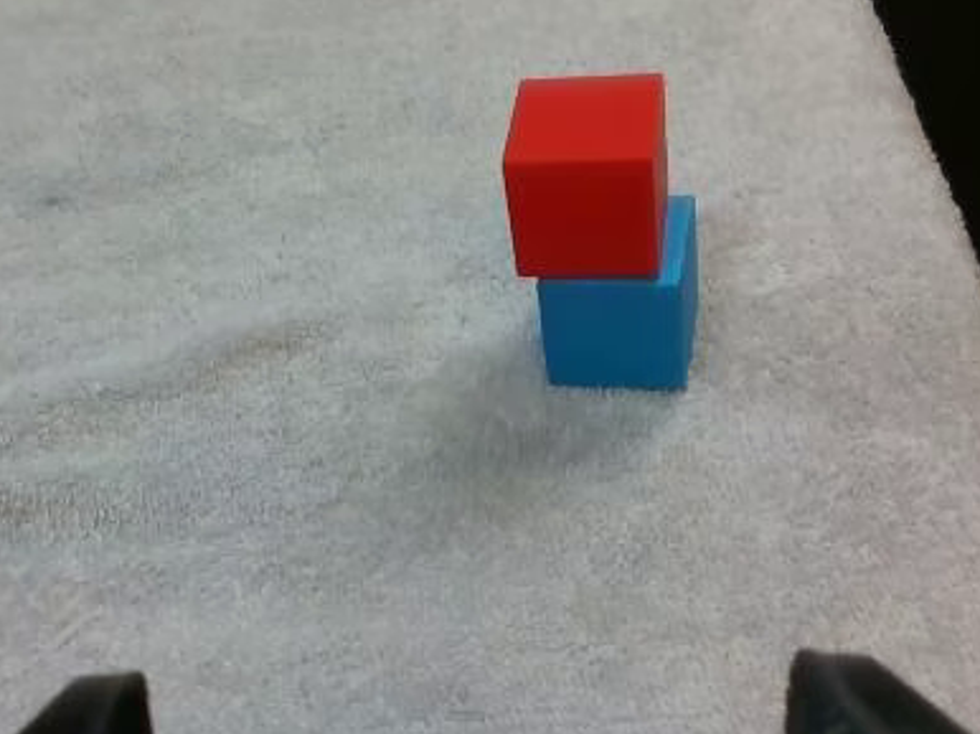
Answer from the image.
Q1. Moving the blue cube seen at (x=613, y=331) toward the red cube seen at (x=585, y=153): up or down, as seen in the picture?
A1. Up.

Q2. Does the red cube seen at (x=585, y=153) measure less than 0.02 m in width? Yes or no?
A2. No.

